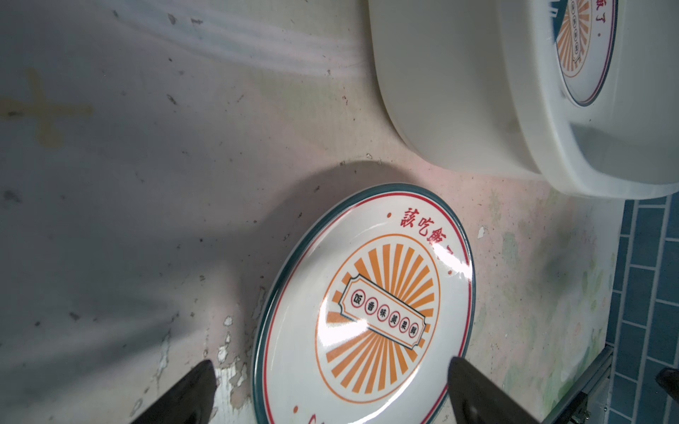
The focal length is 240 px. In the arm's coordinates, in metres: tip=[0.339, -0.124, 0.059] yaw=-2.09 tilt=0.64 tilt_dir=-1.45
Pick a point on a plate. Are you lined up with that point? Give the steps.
Plate: at (369, 314)
Spot straight below the gripper: (297, 323)
Offset right in the picture ≈ 0.052 m
Offset up in the picture ≈ -0.009 m, after correcting for the viewing angle (in raw pixels, the point is above the landing spot)
Picture right, in the arm's axes = (cos(yaw), sin(yaw)) = (cos(-2.09), sin(-2.09)) = (-0.496, -0.868)
Picture up, in the arm's axes = (-sin(yaw), cos(yaw)) = (0.868, -0.496)
Move = offset right × picture right + offset up × picture up = 0.052 × (-0.496, -0.868) + (-0.009) × (0.868, -0.496) = (-0.034, -0.041) m
New position = tip + move = (0.339, -0.124) + (-0.034, -0.041) = (0.305, -0.165) m
Distance to move = √((-0.034)² + (-0.041)²) = 0.053 m
Lined up (within 0.02 m)? 0.053 ≥ 0.02, so no
